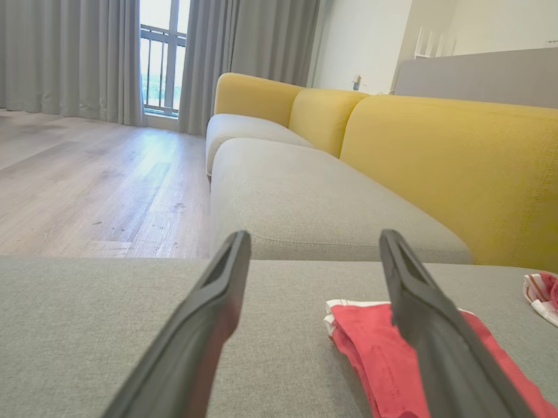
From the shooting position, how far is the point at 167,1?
10.968 feet

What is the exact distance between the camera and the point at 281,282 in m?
0.386

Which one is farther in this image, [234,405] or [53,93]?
[53,93]

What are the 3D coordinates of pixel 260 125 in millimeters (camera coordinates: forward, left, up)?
(2114, 116, 525)

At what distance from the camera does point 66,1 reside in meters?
3.076

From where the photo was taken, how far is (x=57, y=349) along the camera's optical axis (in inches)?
9.89

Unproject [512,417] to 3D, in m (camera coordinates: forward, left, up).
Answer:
(0.048, -0.038, -0.034)

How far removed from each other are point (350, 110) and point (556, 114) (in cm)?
110.1

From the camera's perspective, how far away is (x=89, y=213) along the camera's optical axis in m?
1.379

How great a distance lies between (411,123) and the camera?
112.2 cm

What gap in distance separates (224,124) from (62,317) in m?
1.881

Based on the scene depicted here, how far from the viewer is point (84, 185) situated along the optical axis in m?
1.663

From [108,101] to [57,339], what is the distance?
365.9 centimetres

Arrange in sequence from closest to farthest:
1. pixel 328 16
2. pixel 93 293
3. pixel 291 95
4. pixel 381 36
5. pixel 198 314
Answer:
1. pixel 198 314
2. pixel 93 293
3. pixel 381 36
4. pixel 291 95
5. pixel 328 16

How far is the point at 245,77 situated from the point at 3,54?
2.218 metres

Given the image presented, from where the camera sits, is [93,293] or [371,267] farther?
[371,267]

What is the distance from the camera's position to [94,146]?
240.7 cm

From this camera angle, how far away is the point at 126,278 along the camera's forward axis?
36.2cm

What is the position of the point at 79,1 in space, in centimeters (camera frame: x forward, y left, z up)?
(309.7, 178.8, 187.5)

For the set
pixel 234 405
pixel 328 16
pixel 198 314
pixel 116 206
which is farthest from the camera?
pixel 328 16

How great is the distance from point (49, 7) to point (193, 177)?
2.398 m

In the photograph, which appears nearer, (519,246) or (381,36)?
(519,246)

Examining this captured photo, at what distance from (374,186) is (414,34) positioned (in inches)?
49.62
